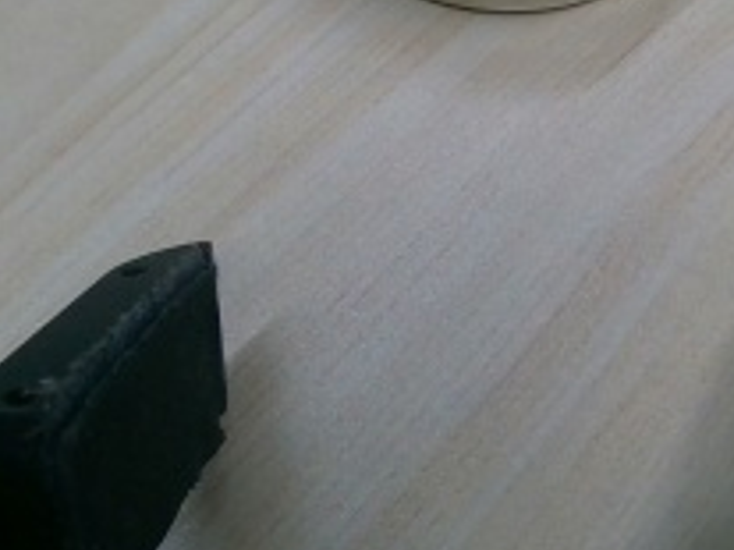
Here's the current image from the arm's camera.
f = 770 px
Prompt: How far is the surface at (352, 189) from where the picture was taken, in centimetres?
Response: About 11.9 centimetres

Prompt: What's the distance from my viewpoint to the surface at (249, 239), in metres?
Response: About 0.117 metres

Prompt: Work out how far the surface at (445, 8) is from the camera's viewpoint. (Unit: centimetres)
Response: About 13.3 centimetres

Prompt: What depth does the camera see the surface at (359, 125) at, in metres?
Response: About 0.124 metres

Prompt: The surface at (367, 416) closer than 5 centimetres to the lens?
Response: No

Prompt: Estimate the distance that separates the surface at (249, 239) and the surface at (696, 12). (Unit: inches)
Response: About 3.4 inches

